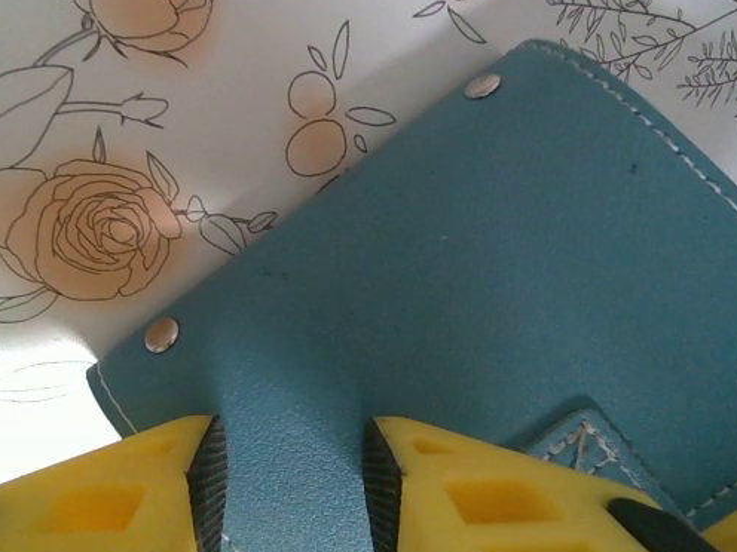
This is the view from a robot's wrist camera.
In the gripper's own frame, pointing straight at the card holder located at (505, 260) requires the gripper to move up.
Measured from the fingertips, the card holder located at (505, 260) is 46 mm away.
